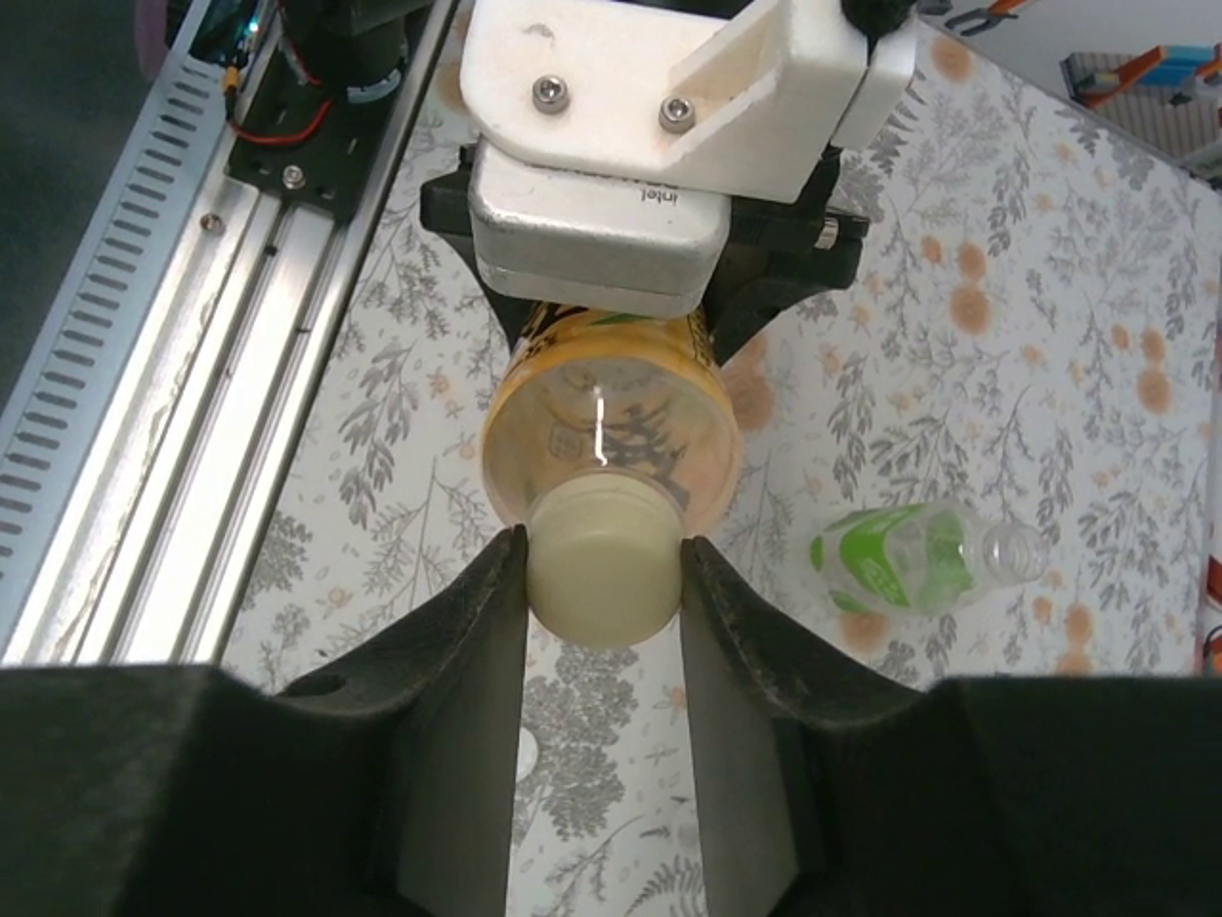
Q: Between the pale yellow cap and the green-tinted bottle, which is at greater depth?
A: The green-tinted bottle
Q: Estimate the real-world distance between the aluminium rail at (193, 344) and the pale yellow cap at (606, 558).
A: ~35.4 cm
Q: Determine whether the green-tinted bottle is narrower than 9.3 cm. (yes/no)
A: Yes
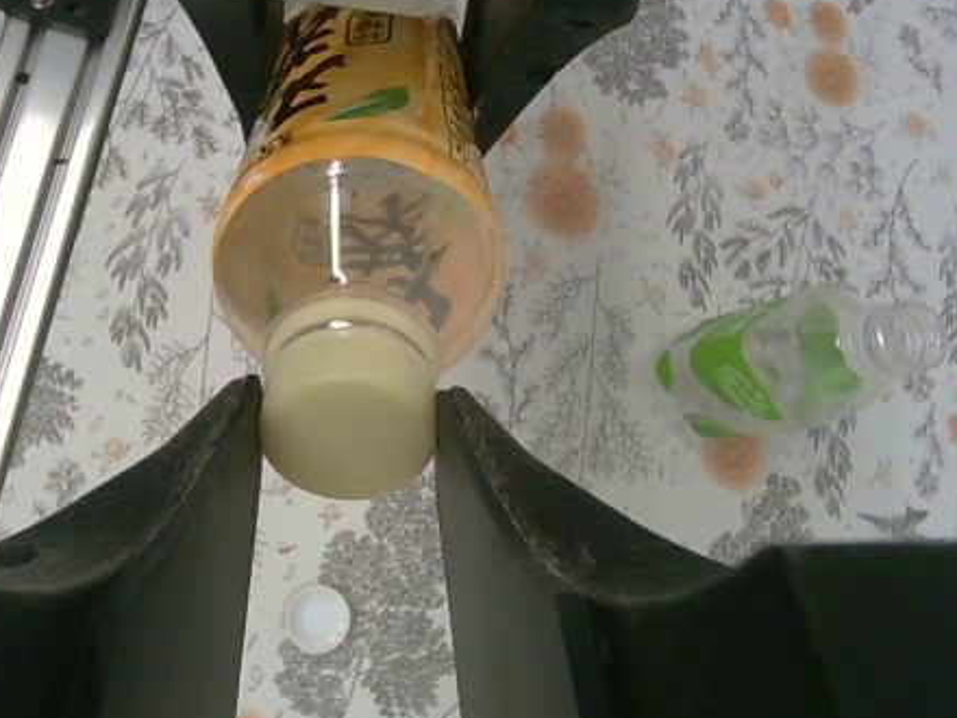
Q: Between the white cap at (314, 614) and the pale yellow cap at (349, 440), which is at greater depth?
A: The white cap
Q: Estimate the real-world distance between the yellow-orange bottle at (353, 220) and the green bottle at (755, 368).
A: ~29.7 cm
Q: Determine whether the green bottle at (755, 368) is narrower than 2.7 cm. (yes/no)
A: No
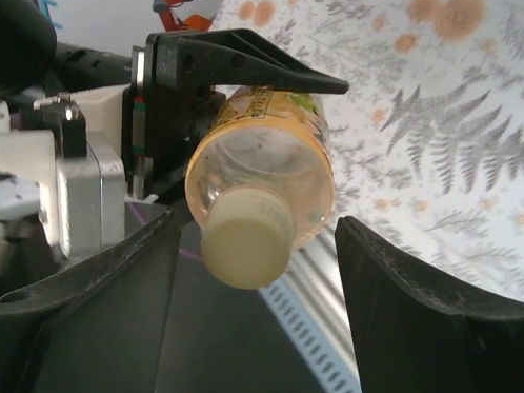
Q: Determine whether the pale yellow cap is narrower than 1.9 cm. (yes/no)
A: No
